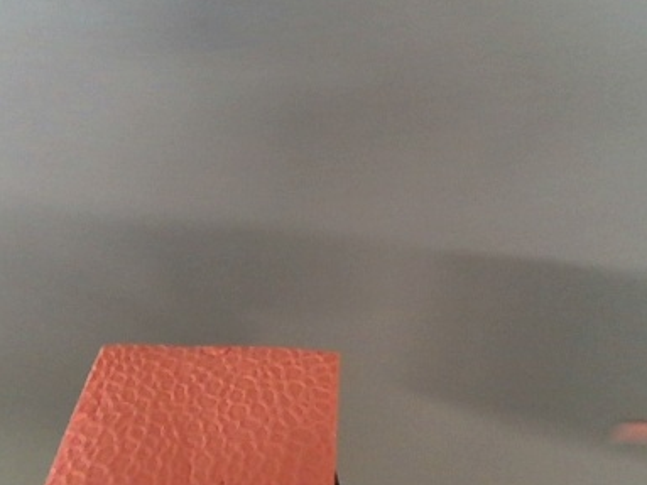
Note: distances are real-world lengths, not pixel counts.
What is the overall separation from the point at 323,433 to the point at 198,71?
0.543 ft

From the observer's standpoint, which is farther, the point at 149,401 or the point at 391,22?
the point at 391,22

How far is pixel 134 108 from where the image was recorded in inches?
10.35

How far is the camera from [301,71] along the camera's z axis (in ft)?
0.789

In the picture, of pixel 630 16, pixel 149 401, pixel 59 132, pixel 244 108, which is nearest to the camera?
pixel 149 401

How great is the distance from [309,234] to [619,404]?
13.2 centimetres

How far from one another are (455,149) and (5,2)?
191mm

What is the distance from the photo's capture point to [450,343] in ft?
0.868

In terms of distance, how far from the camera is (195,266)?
0.284m

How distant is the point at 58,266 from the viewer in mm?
303

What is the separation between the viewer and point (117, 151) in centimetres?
27.2

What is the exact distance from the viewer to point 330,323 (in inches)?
10.89

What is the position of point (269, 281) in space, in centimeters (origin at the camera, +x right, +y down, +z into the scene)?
(-2.3, 1.7, 27.7)

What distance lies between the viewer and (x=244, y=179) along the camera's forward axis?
262mm

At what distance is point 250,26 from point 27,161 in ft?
0.410

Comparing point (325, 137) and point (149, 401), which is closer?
point (149, 401)

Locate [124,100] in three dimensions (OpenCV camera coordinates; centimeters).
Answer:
(-8.2, -5.9, 26.3)

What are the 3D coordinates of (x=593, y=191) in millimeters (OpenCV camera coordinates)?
(89, -17, 229)

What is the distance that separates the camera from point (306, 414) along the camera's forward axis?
0.443 ft

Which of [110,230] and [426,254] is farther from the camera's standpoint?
[110,230]

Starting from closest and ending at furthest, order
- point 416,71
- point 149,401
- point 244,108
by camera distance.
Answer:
point 149,401, point 416,71, point 244,108

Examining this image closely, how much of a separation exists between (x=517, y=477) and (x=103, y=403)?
7.92 inches

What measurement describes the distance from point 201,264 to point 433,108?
117mm
